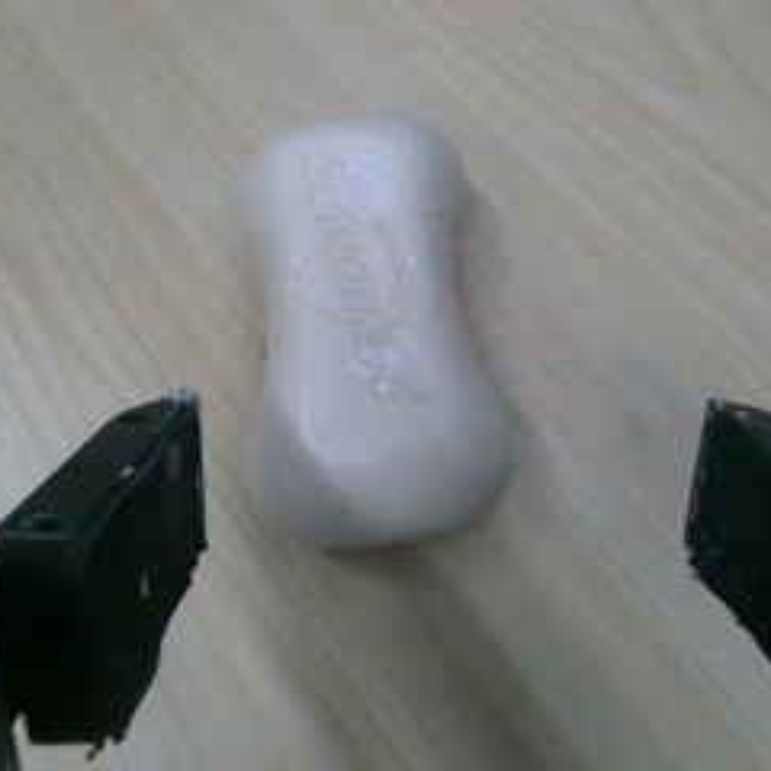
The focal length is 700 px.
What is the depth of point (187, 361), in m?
0.163
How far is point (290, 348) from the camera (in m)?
0.132
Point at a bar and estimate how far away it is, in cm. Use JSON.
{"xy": [374, 354], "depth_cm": 12.9}
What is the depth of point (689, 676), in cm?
13.8
